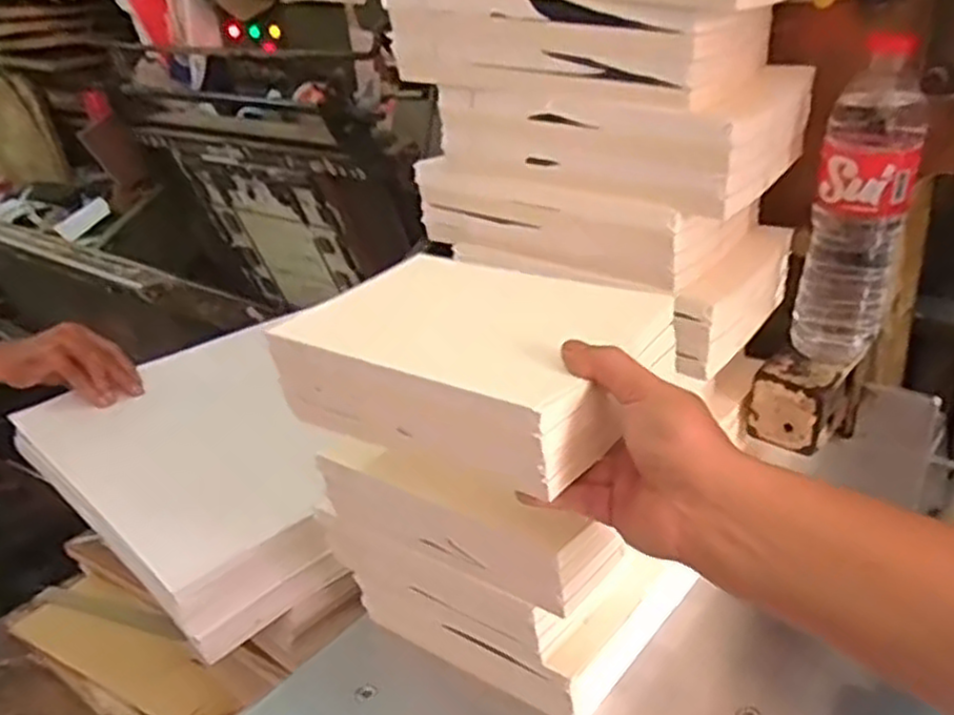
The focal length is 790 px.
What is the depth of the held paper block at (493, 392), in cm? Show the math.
Endpoints: (300, 311), (662, 372)
Real span ≈ 23.8 cm
Span in the image = √((662 − 300)² + (372 − 311)²) = 367 px
Depth = focal length × real span ÷ span in the image = 790 × 23.8 ÷ 367 = 51.2 cm
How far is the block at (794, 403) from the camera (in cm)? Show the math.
Endpoints: (750, 388), (839, 422)
Real span ≈ 7.6 cm
Span in the image = √((839 − 750)² + (422 − 388)²) = 95 px
Depth = focal length × real span ÷ span in the image = 790 × 7.6 ÷ 95 = 63.2 cm
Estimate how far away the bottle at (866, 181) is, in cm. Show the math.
Endpoints: (900, 34), (826, 368)
Real span ≈ 25.2 cm
Span in the image = √((900 − 826)² + (368 − 34)²) = 342 px
Depth = focal length × real span ÷ span in the image = 790 × 25.2 ÷ 342 = 58.2 cm
